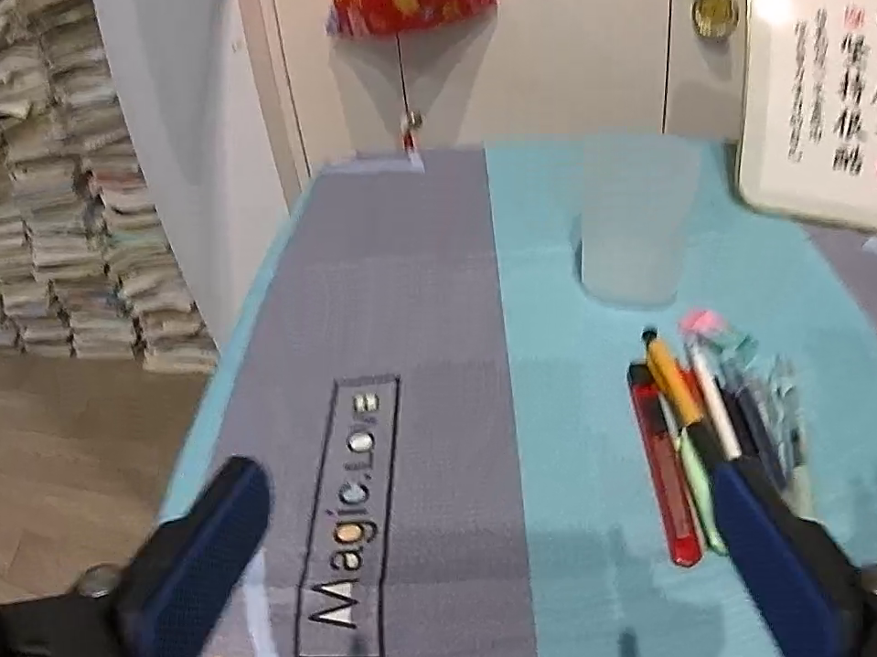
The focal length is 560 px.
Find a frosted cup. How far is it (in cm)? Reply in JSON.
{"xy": [640, 181], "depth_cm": 29.1}
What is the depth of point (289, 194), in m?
0.76
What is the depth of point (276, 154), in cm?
71.2
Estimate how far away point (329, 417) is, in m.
0.29
